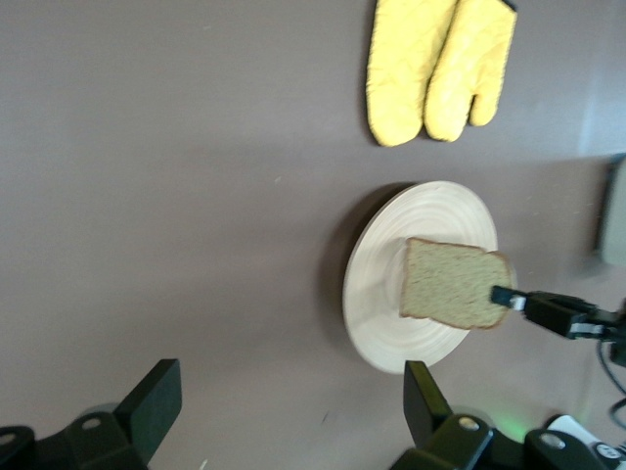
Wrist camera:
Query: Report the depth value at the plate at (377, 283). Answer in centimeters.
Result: 55.6 centimeters
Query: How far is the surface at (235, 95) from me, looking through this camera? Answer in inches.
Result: 16.7 inches
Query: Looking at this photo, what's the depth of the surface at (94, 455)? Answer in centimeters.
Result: 8.8 centimeters
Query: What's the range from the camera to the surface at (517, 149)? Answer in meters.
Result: 0.669 meters
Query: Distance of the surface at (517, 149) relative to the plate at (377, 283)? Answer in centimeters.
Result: 36.8 centimeters
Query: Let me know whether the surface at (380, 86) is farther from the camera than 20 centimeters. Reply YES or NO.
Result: YES
